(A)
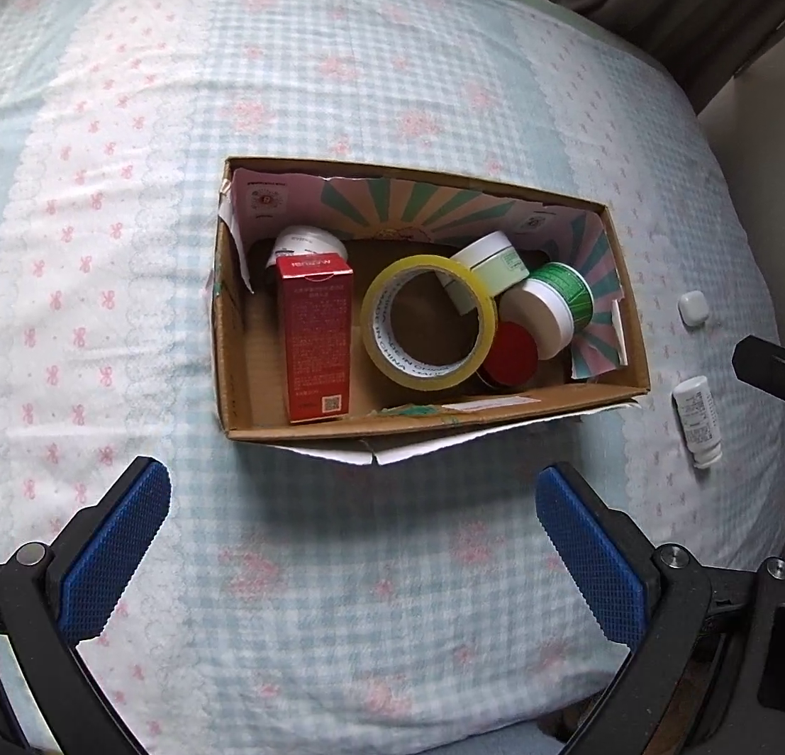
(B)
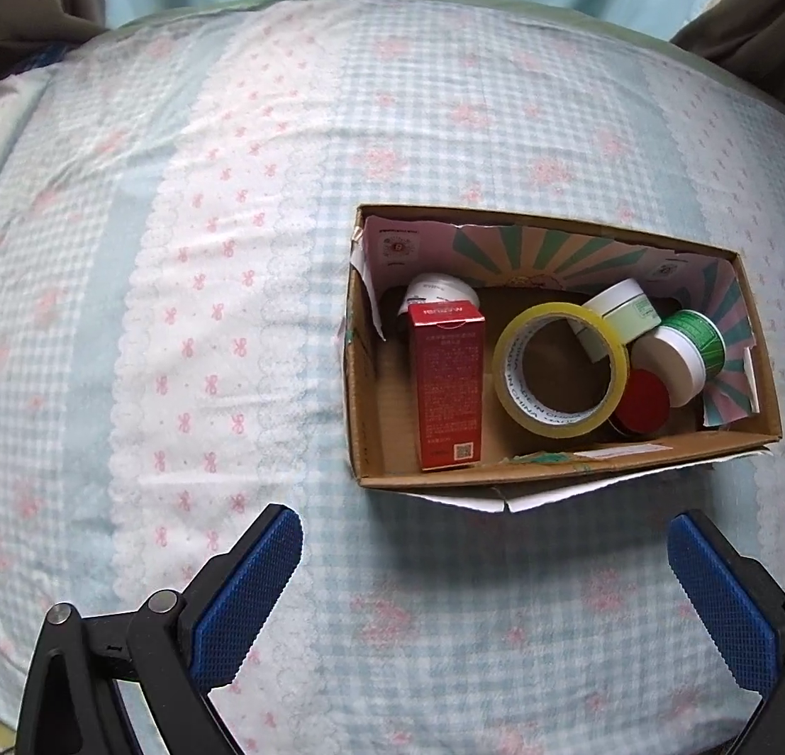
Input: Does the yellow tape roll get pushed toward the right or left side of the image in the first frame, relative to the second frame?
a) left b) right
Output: a
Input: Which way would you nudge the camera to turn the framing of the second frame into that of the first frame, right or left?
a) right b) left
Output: a
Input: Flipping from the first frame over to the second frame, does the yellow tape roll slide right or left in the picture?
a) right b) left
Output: a
